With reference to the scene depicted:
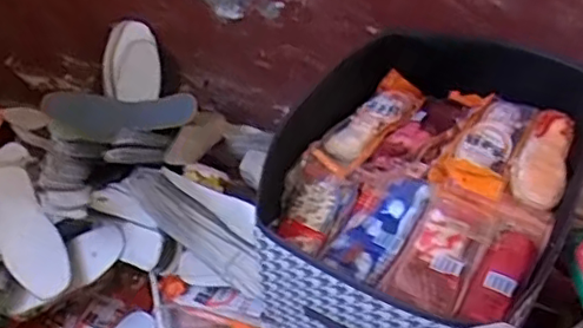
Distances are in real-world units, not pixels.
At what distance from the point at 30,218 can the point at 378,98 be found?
0.507 metres

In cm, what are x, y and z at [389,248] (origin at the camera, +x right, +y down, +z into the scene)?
(11.4, 9.7, 76.1)

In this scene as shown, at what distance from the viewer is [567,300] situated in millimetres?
877

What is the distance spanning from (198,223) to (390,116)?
302mm

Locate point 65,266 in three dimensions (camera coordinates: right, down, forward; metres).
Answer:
(-0.296, 0.135, 0.896)

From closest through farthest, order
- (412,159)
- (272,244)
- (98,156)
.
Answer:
(272,244) → (412,159) → (98,156)

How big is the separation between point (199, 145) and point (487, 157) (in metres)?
0.460

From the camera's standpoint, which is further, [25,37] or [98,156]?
[25,37]

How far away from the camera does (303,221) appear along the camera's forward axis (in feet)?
2.685

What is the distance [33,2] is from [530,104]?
876 mm

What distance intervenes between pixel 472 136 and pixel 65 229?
573 mm

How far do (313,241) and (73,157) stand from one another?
0.410 m

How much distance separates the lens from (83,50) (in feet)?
4.219

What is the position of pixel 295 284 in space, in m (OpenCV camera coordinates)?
(0.005, 0.132, 0.724)

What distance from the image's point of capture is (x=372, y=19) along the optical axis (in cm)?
116.2

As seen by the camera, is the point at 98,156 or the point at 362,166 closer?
the point at 362,166

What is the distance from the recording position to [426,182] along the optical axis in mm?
836

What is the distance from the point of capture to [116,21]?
123.1cm

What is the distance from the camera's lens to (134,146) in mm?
1027

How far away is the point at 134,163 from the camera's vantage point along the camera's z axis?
1048 millimetres

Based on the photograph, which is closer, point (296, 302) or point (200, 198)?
point (296, 302)

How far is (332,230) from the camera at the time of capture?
31.76 inches

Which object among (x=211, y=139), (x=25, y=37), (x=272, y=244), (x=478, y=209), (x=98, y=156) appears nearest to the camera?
(x=272, y=244)
